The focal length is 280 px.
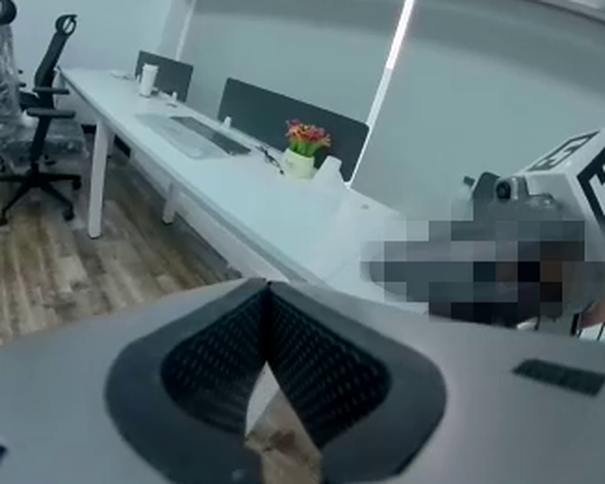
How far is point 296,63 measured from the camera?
132.8cm

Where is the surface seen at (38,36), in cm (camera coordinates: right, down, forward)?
(-225.6, -155.8, 129.2)

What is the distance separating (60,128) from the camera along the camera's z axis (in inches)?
45.15

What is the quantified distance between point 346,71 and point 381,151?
442 millimetres

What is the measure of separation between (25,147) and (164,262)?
3.107ft

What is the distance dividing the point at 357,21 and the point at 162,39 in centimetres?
161.0

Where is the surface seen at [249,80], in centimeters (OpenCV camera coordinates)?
(-32.3, -100.0, 152.5)

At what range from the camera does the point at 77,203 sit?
1.461 metres

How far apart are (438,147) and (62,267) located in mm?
1782

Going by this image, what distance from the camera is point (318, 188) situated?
95.9 cm

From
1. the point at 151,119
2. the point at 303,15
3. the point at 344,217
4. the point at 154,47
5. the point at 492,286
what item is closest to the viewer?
the point at 492,286

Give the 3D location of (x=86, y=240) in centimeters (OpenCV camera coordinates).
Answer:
(-114.7, 6.3, 129.0)

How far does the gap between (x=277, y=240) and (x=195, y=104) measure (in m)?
1.788

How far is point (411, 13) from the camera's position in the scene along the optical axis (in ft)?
3.141

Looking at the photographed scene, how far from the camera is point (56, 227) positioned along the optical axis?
1.231 meters

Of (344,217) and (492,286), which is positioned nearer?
(492,286)

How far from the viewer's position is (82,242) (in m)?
1.262

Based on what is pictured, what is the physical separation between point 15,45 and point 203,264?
8.010ft

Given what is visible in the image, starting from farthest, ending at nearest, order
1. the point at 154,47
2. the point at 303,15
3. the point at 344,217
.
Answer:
the point at 154,47, the point at 303,15, the point at 344,217

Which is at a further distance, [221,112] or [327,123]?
[221,112]

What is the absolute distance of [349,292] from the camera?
0.524 m

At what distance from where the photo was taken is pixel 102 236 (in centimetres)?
136.9

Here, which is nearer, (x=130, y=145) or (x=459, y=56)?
(x=130, y=145)
